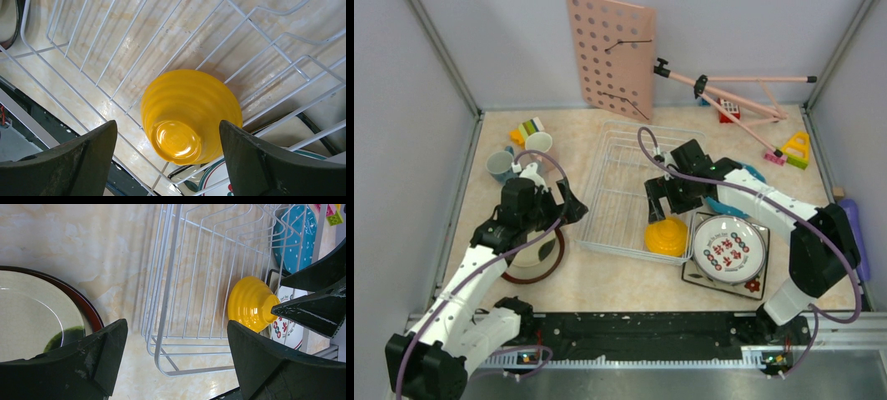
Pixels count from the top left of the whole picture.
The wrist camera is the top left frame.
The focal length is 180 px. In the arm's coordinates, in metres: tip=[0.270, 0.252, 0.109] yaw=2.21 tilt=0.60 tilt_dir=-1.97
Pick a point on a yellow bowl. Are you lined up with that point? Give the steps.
Yellow bowl: pixel (189, 110)
Spot straight below the gripper: (176, 113)
Offset right in the image ~ 0.012 m
Offset up in the image ~ 0.002 m
Image right, in the arm's axes = (cos(yaw), sin(yaw)) = (cos(2.21), sin(2.21)) = (-0.597, 0.803)
Image up, in the arm's axes = (-sin(yaw), cos(yaw)) = (-0.803, -0.597)
Move = offset right * image right + offset up * image up = 0.012 * (-0.597, 0.803) + 0.002 * (-0.803, -0.597) = (-0.009, 0.008) m
Goal = tip + move = (0.270, 0.252) + (-0.009, 0.008) = (0.261, 0.260) m
Distance to move = sqrt((-0.009)**2 + 0.008**2) = 0.012 m
Lined up (within 0.02 m)? 0.012 < 0.02, so yes
